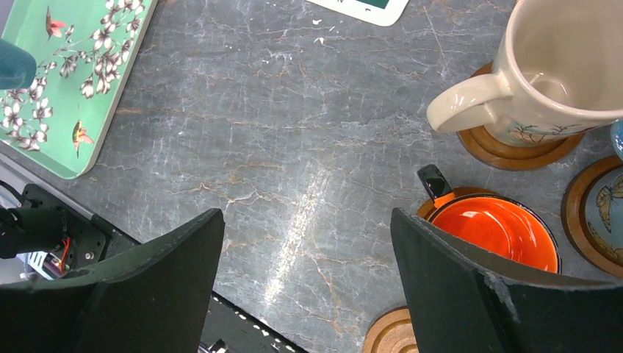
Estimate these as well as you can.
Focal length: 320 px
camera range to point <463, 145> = 12.3 inches
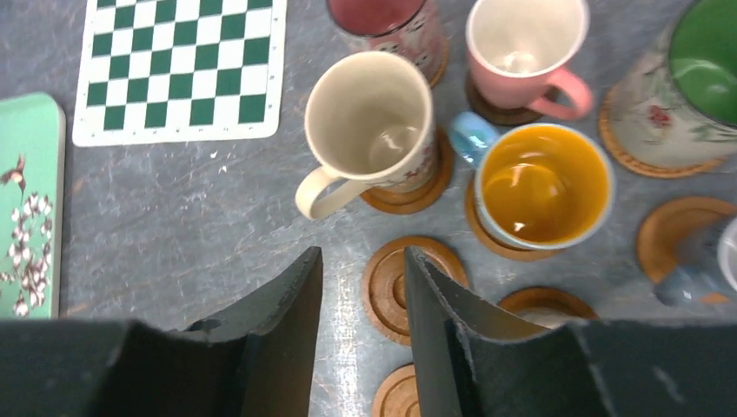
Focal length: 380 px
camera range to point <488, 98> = 13.8 inches
